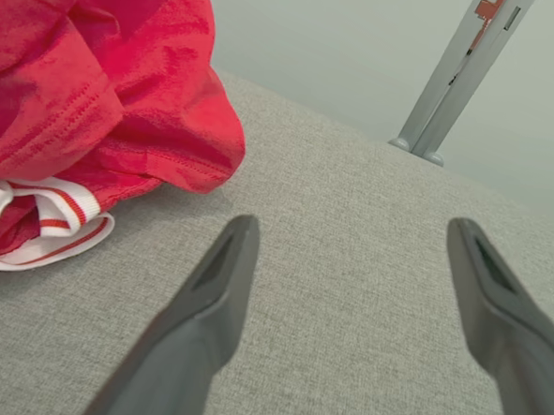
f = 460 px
[INFO] point (x=510, y=230) camera range: 38.1 cm
[INFO] measured depth of point (x=539, y=179): 75.3 cm
[INFO] dist point (x=539, y=179) to point (x=320, y=203): 61.6 cm
[INFO] point (x=411, y=322) depth (from camera): 25.9 cm
[INFO] point (x=466, y=62) range from camera: 67.3 cm
[INFO] point (x=103, y=237) observed depth: 23.7 cm
[INFO] distance camera to point (x=145, y=263): 24.1 cm
[INFO] camera-to-point (x=320, y=203) distance: 31.9 cm
